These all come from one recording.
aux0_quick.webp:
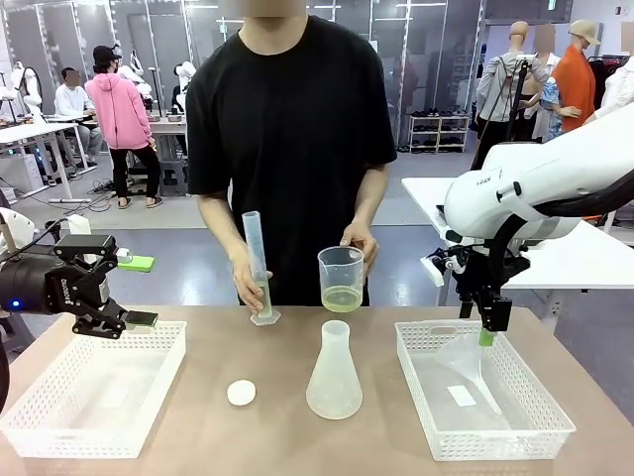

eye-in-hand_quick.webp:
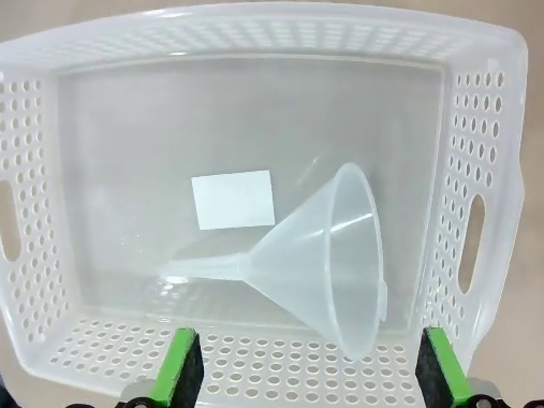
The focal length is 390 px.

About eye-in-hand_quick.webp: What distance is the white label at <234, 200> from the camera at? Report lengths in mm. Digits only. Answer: 246
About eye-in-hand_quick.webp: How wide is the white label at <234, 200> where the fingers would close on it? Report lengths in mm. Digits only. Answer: 35
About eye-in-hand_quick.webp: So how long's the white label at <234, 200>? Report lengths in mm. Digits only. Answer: 50
